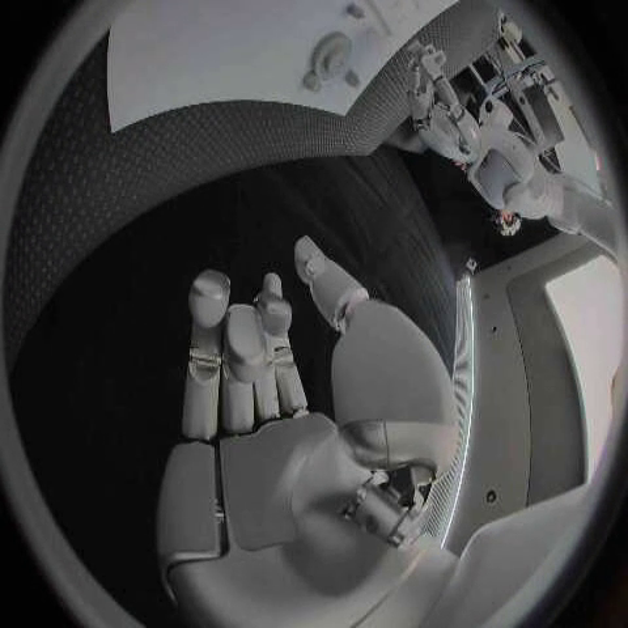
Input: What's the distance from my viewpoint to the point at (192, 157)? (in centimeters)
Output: around 16.0 centimeters
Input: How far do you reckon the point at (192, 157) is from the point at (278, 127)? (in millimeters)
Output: around 144 millimeters
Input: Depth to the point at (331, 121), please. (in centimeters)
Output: around 28.9 centimeters
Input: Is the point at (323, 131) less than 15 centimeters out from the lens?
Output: no
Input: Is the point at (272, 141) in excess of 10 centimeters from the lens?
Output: yes
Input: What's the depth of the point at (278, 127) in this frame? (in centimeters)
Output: around 22.5 centimeters
